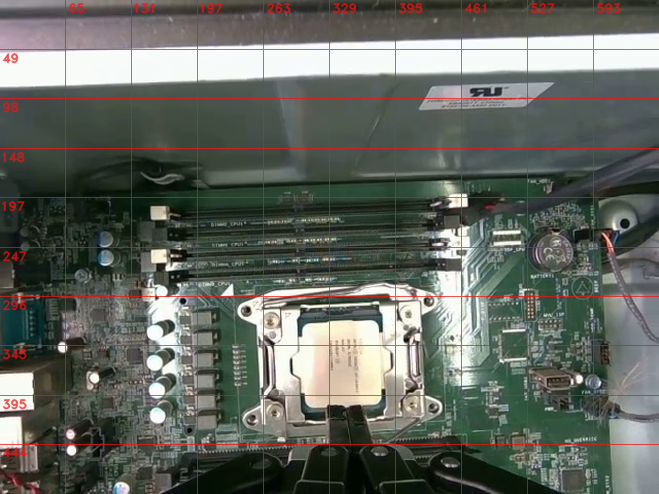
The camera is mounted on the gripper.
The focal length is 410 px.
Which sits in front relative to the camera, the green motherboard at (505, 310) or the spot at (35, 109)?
The spot at (35, 109).
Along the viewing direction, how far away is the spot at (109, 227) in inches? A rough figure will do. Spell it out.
Eight inches.
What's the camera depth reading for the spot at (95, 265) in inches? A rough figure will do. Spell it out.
Eight inches.
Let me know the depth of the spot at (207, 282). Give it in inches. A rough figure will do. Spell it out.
Eight inches.
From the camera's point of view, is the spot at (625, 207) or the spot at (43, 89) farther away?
The spot at (625, 207).
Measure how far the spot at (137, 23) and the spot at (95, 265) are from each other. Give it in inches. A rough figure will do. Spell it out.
Seven inches.
